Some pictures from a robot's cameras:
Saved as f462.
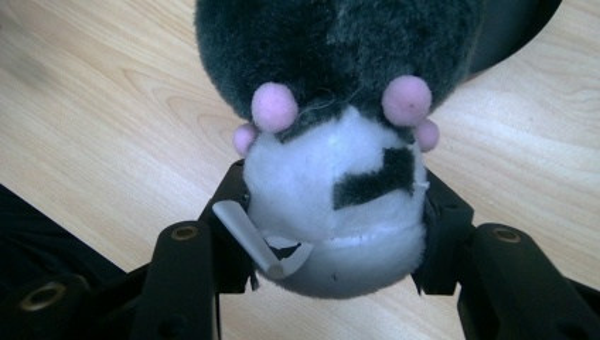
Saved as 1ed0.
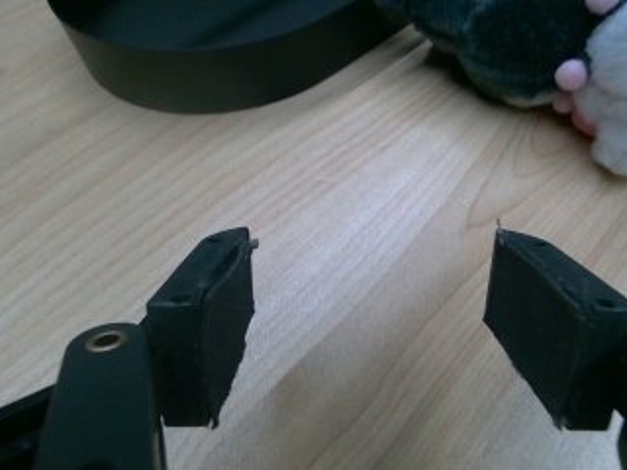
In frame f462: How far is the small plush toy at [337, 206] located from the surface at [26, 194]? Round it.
Approximately 12 in.
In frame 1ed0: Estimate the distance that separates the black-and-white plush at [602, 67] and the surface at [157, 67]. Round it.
6 in or so.
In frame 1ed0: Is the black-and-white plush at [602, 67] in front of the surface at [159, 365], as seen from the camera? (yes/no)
no
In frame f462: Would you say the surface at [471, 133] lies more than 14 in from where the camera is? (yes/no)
no
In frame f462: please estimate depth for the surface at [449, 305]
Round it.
It's about 8 in away.
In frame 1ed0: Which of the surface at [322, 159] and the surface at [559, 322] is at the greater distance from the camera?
The surface at [322, 159] is further.
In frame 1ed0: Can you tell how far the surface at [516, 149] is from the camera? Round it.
It's about 6 in away.
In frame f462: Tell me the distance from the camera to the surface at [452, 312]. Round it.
I'd estimate 8 in.
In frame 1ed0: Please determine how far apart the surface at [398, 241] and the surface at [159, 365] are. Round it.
Best guess: 4 in.
